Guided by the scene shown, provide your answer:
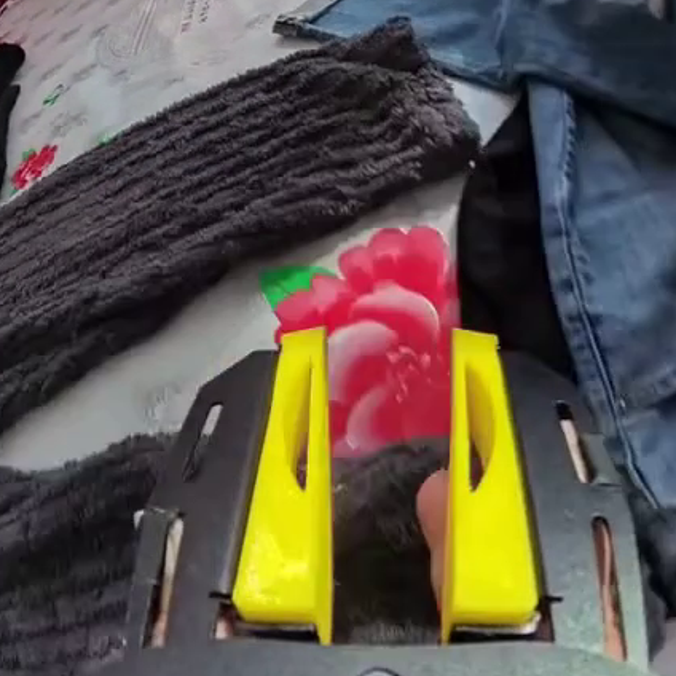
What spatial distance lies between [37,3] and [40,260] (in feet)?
3.320

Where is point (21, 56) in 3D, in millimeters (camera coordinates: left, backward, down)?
(611, -647, -535)

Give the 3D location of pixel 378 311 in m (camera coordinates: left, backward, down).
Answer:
(-0.027, -0.301, -0.018)

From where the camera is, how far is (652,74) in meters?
0.245

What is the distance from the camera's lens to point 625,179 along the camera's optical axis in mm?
274

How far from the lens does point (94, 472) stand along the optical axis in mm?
266

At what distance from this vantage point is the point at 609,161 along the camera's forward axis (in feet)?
0.929

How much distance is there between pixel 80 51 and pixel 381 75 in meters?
0.585

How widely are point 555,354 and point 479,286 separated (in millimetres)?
66

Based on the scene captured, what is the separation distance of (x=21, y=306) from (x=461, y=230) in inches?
15.28

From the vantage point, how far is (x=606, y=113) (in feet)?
0.956

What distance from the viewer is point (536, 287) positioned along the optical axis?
0.869 feet

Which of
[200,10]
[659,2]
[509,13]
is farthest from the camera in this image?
[200,10]

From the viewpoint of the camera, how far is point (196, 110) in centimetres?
40.5

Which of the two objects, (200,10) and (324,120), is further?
(200,10)

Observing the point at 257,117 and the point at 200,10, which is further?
the point at 200,10

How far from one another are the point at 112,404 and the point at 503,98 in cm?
41.3

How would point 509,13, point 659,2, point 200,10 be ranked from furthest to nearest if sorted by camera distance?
point 200,10
point 509,13
point 659,2

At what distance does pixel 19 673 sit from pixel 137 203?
40.7cm

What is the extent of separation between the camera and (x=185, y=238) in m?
0.342

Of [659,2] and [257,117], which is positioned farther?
[257,117]

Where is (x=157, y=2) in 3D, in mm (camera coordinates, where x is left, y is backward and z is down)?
(307, -600, -554)

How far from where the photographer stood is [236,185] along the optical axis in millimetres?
352
